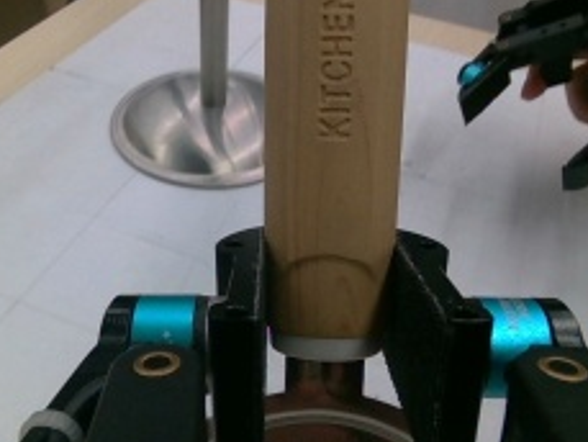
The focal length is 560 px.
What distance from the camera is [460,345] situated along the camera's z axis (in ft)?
0.234

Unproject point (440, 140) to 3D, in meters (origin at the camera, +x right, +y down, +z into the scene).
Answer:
(0.111, -0.062, 0.435)

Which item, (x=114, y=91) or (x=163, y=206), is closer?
(x=163, y=206)

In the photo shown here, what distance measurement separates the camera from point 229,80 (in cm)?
44.2

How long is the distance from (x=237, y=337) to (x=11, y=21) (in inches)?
68.60

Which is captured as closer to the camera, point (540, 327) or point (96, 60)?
point (540, 327)

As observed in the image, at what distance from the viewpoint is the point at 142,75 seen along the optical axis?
1.505 feet

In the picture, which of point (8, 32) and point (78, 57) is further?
point (8, 32)

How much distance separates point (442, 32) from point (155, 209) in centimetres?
40.7

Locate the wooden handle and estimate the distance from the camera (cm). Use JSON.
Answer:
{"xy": [332, 134], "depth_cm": 8.4}

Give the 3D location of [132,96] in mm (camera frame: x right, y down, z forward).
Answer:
(-125, -96, 428)

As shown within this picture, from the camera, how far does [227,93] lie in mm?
428

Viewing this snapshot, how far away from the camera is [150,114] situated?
41.6 centimetres

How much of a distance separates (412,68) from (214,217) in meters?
0.256

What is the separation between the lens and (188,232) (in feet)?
1.108

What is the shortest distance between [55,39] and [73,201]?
0.248 metres

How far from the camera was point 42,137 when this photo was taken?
15.45 inches

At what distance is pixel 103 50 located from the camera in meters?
0.485
